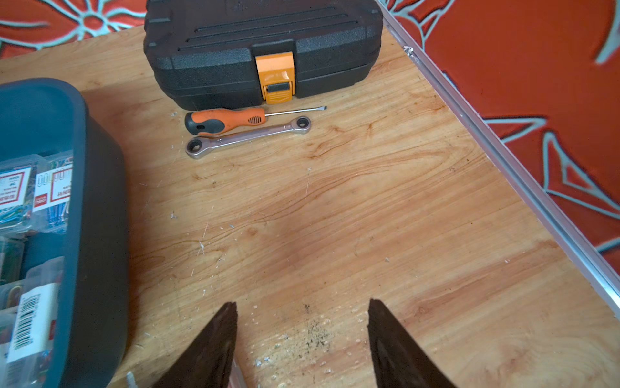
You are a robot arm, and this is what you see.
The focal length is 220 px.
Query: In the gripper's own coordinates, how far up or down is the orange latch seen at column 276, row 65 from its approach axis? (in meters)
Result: 0.095 meters up
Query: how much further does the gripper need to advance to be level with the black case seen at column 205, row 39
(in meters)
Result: 0.183 meters
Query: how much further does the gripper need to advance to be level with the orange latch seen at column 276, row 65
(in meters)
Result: 0.179 meters
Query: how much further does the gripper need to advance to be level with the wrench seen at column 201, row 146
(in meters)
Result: 0.165 meters
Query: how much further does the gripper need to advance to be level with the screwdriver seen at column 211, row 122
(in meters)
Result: 0.171 meters
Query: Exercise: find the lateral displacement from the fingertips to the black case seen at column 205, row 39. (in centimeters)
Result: 9.7 centimeters to the left
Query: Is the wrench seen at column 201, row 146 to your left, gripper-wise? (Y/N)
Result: Y
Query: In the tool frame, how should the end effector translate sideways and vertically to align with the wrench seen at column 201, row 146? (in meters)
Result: 0.112 meters to the left, then 0.023 meters up
